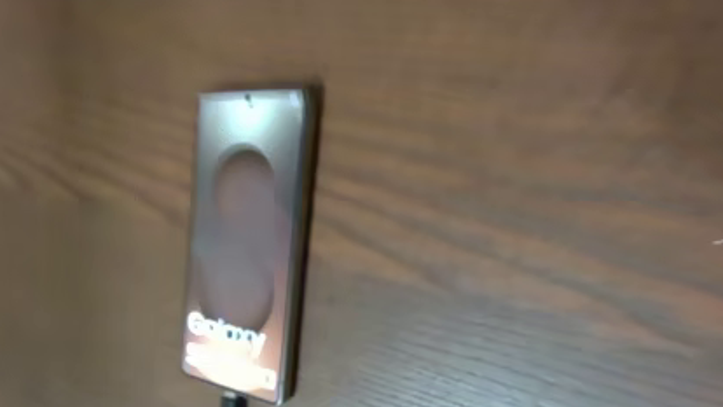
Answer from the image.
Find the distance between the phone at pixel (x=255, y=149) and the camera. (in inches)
Roughly 11.7in from the viewpoint.
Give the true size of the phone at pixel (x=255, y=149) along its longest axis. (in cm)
I'd put the phone at pixel (x=255, y=149) at 16.1cm.
